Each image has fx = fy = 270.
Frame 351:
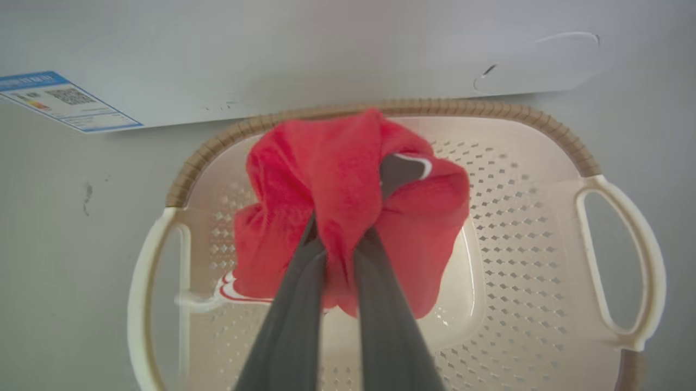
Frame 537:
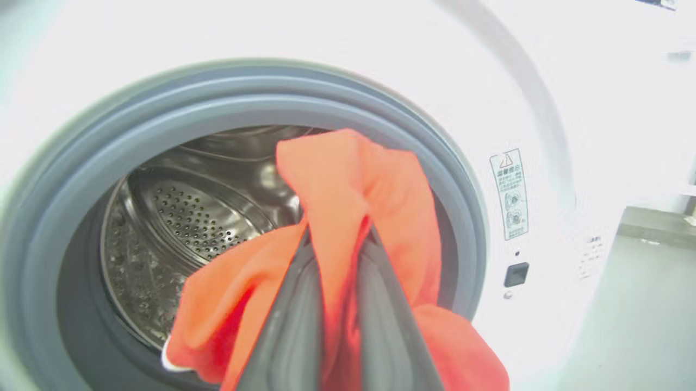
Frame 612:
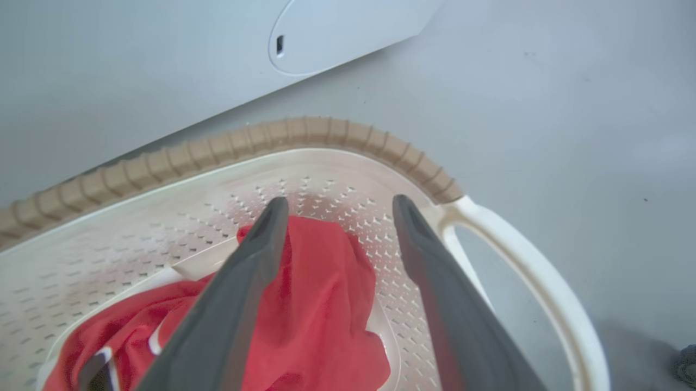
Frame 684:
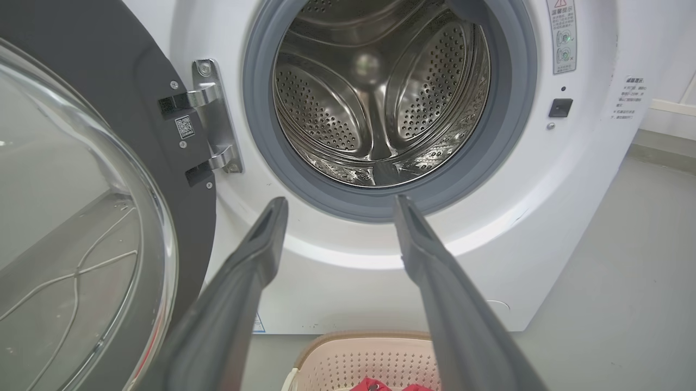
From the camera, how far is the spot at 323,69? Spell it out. sixty-five centimetres
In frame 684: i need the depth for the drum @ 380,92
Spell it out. sixty-eight centimetres
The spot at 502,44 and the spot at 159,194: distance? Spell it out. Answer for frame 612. forty centimetres
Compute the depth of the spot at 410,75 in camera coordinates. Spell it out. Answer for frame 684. sixty-six centimetres
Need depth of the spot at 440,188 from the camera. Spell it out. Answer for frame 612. twelve centimetres
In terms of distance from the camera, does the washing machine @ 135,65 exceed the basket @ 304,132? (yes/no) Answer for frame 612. yes
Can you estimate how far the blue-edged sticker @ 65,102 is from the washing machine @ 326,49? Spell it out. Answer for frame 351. twenty-five centimetres
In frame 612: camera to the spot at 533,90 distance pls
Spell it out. thirty-three centimetres
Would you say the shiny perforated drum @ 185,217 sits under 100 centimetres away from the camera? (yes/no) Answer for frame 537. yes
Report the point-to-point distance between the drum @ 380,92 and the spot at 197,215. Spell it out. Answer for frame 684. fifty-four centimetres
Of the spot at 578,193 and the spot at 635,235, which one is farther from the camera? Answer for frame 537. the spot at 635,235
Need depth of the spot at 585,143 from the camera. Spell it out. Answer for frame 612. thirty-three centimetres
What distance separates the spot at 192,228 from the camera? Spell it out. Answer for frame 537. fifty-five centimetres
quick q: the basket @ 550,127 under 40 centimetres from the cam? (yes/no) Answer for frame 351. yes
